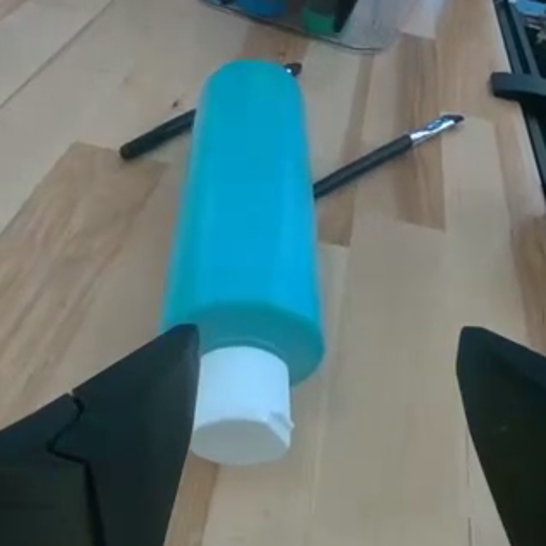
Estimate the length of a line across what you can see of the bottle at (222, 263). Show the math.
True span ≈ 4.5 cm
Edges: (170, 267), (316, 257)
Apparent span = sqrt((316 - 170)^2 + (267 - 257)^2) = 146 px
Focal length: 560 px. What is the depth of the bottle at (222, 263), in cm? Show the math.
Distance from the camera = focal length * true span / apparent span = 560 * 4.5 / 146 = 17.3 cm
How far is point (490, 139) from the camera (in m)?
0.325
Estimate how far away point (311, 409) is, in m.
0.184
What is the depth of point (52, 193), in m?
0.233
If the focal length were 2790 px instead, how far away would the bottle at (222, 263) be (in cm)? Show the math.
Distance from the camera = focal length * true span / apparent span = 2790 * 4.5 / 146 = 86.0 cm
